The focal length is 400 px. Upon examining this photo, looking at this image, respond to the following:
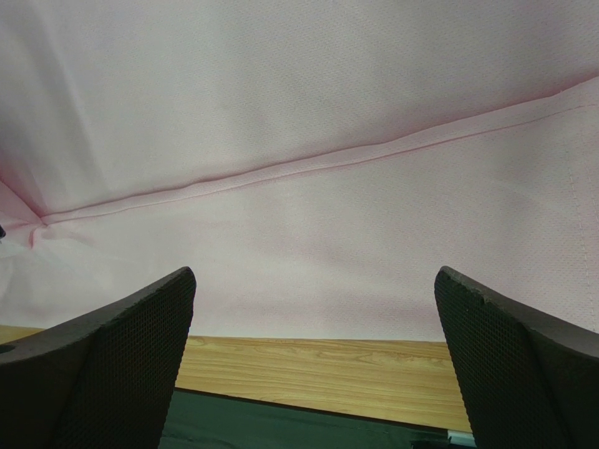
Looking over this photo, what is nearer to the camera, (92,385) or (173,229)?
(92,385)

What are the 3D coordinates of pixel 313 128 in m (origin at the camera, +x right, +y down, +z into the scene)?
(0.008, -0.050, 0.210)

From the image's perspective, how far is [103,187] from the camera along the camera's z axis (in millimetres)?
293

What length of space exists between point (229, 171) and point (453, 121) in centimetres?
13.0

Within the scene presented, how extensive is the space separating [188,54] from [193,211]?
97mm

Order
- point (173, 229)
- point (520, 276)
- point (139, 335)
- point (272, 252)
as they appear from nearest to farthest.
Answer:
1. point (139, 335)
2. point (520, 276)
3. point (272, 252)
4. point (173, 229)

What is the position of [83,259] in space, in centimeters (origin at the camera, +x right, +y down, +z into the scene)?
(-17.7, 2.8, 33.8)

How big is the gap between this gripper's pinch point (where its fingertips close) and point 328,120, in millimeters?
90

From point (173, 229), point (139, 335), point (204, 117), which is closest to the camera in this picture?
point (139, 335)

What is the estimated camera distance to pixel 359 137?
0.202m

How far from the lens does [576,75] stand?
0.155 meters

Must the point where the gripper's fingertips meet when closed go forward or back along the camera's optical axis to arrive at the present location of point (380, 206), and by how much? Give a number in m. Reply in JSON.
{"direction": "forward", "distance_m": 0.063}

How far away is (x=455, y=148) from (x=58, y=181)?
0.284 m

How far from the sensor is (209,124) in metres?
0.234

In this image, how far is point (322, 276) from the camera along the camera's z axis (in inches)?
9.75

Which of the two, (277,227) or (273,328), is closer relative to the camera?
(277,227)

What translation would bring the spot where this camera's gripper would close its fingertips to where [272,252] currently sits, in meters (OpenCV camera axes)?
(-0.023, 0.001, 0.106)

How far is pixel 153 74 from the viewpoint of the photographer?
23.6cm

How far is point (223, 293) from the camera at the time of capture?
289 millimetres

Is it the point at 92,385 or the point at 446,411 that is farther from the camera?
the point at 446,411

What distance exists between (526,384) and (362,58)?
0.153m

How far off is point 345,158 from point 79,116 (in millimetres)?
186

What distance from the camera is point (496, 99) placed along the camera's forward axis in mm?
170

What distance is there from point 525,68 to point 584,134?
0.038 metres

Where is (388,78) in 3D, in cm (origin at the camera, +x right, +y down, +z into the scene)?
(4.2, -6.8, 18.5)

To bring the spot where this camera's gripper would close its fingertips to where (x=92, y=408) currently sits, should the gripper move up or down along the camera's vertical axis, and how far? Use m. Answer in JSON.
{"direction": "down", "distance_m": 0.021}

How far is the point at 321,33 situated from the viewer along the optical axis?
0.619ft
